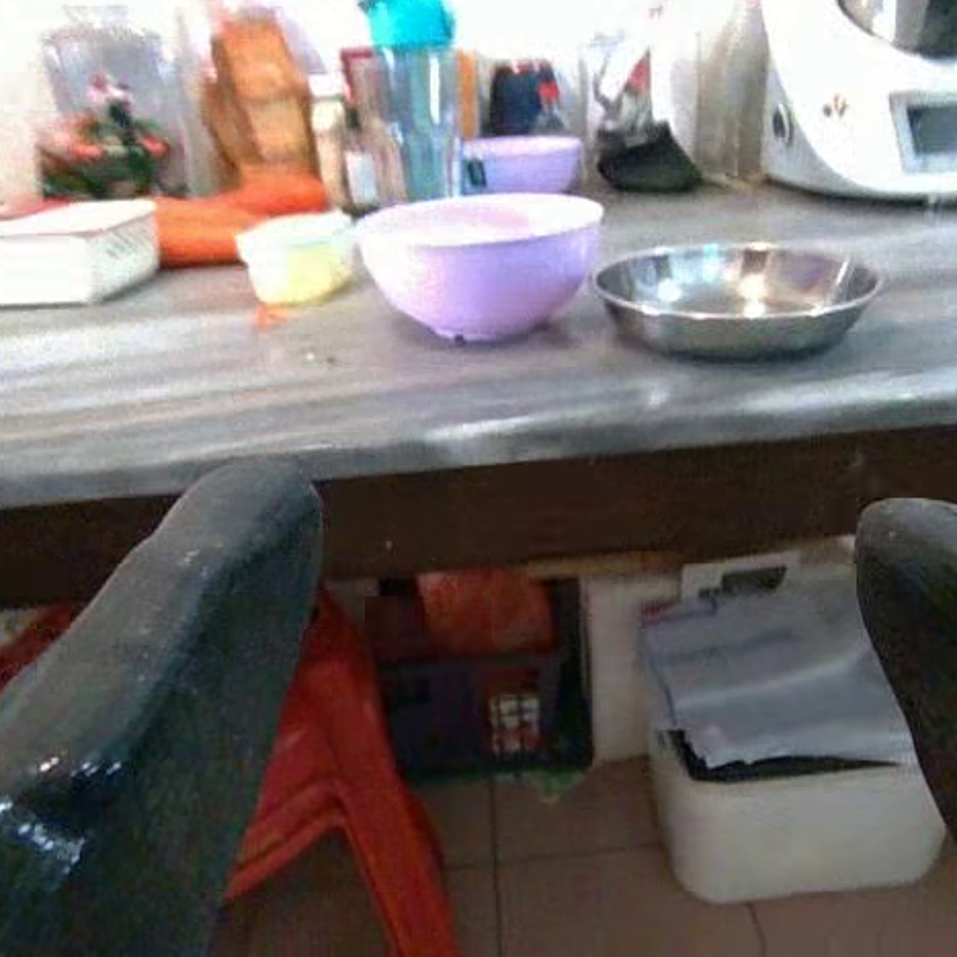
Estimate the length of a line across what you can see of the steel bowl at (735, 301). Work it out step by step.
True size ≈ 13.0 cm
Edges: (605, 301), (867, 301)
Apparent size = 867 − 605 = 262 px
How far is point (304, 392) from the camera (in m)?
0.427
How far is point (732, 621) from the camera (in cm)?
95.4
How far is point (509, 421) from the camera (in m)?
0.378
